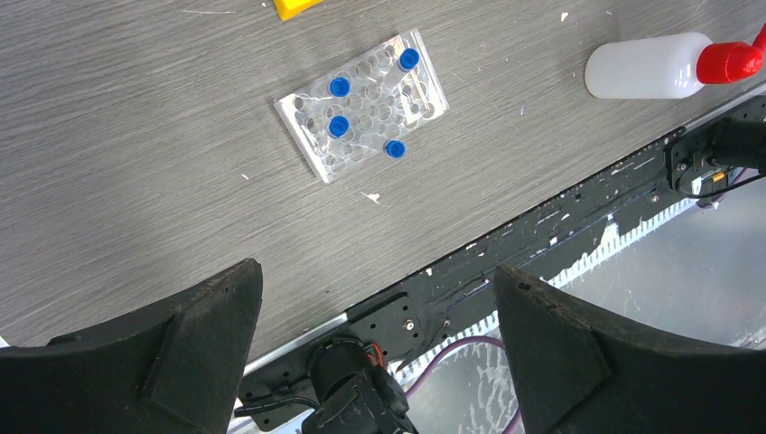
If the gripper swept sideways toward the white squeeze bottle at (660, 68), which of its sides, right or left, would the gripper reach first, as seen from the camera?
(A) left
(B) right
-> (A) left
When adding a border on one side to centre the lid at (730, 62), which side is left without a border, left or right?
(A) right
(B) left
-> (B) left
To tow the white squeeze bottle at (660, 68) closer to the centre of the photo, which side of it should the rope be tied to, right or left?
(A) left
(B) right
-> (A) left
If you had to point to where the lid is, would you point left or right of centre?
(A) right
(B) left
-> (A) right
